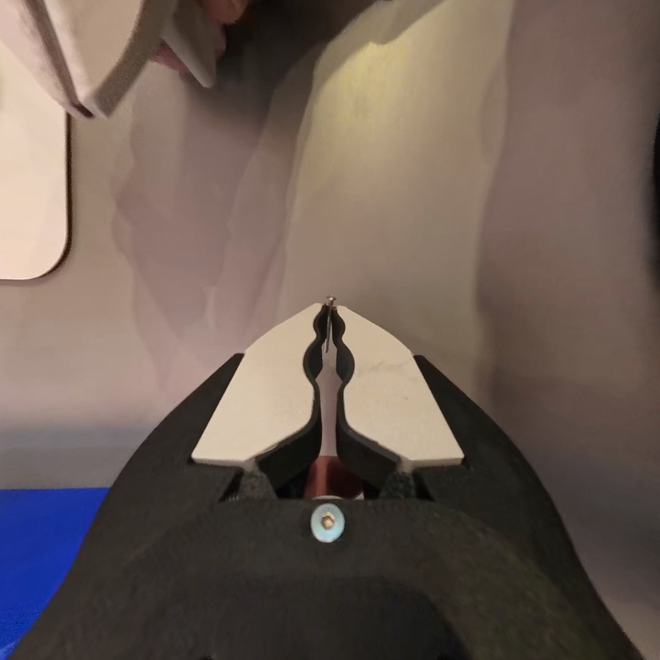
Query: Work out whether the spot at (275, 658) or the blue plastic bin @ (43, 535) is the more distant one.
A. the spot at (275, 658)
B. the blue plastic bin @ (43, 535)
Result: B
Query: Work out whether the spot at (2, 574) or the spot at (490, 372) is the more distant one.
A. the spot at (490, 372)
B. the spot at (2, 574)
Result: A
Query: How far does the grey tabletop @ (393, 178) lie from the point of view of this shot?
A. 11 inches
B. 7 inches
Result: B
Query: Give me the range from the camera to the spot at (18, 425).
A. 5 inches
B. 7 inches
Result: B
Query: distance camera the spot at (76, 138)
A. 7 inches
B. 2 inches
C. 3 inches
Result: A
